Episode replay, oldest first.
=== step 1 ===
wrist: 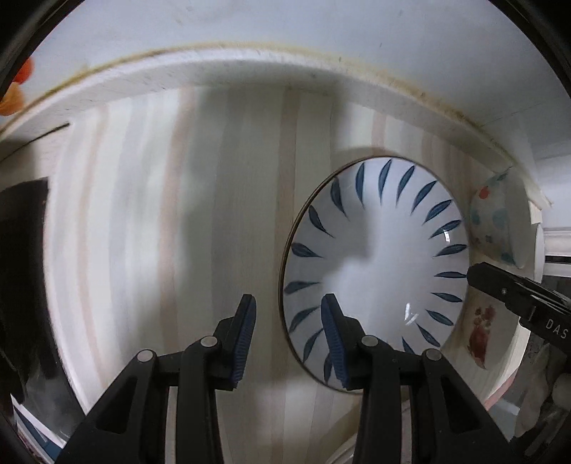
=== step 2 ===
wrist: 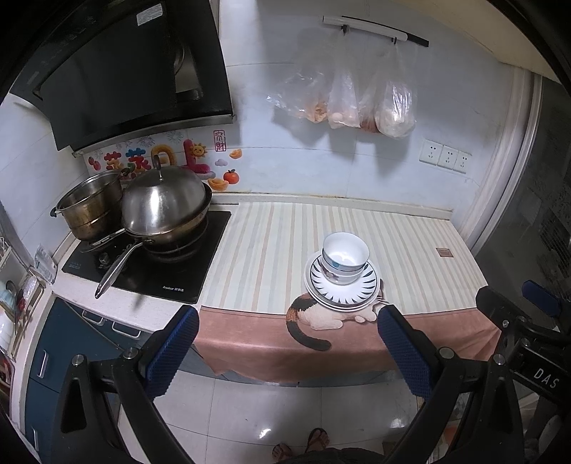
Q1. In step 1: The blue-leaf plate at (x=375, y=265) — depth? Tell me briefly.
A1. The estimated depth of the blue-leaf plate at (x=375, y=265) from the camera is 160 mm.

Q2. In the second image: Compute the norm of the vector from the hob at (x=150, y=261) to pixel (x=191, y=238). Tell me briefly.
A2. The hob at (x=150, y=261) and pixel (x=191, y=238) are 170 mm apart.

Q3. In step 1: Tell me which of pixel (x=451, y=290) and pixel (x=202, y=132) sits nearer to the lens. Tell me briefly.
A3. Between pixel (x=202, y=132) and pixel (x=451, y=290), the nearer to the camera turns out to be pixel (x=202, y=132).

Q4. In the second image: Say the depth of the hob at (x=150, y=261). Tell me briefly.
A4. The depth of the hob at (x=150, y=261) is 604 mm.

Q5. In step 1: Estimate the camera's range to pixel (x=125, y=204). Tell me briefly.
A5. In camera coordinates, pixel (x=125, y=204) has a depth of 127 mm.

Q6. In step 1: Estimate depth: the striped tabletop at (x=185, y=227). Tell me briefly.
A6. The striped tabletop at (x=185, y=227) appears at a camera distance of 136 mm.

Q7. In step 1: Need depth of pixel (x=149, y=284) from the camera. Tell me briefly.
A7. Relative to the camera, pixel (x=149, y=284) sits at a depth of 131 mm.

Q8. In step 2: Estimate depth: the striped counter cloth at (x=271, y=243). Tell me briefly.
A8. The striped counter cloth at (x=271, y=243) sits 693 mm from the camera.

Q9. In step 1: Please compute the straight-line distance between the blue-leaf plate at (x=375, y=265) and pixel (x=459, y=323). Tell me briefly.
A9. The straight-line distance between the blue-leaf plate at (x=375, y=265) and pixel (x=459, y=323) is 155 mm.

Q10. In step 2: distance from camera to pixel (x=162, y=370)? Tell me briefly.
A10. From the lens, pixel (x=162, y=370) is about 69 mm away.

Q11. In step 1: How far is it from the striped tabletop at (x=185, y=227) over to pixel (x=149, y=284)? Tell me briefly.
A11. The straight-line distance between the striped tabletop at (x=185, y=227) and pixel (x=149, y=284) is 49 mm.

